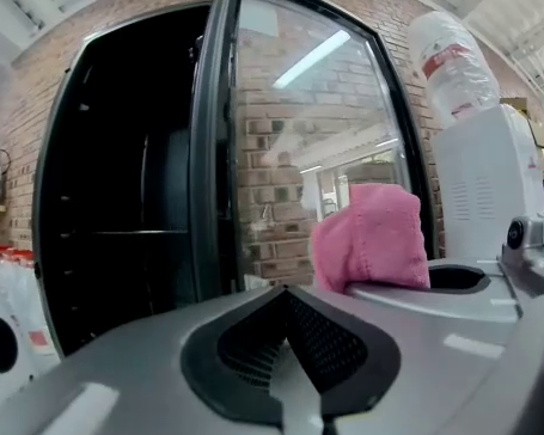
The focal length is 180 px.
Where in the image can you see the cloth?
[370, 238]

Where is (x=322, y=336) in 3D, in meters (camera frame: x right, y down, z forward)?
(0.022, 0.055, 0.074)

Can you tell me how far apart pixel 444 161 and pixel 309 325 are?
66.8cm

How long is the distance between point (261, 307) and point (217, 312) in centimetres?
2.2

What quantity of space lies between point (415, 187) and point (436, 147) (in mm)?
375

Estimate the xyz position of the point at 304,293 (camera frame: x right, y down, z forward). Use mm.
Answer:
(18, 43, 97)

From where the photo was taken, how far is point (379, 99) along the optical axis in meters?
0.272

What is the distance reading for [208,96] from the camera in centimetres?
12.9

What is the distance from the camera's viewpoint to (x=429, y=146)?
24.01 inches

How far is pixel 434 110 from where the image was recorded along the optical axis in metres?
0.433

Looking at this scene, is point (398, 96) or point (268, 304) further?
point (398, 96)

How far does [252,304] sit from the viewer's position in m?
0.087

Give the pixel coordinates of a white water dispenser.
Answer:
[483,185]

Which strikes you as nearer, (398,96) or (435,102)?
(398,96)

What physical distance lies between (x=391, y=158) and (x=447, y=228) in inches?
16.68

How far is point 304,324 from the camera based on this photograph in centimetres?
8.8

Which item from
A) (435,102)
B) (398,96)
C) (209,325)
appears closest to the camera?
(209,325)

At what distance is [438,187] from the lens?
0.606 metres

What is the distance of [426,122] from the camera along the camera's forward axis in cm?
61.1
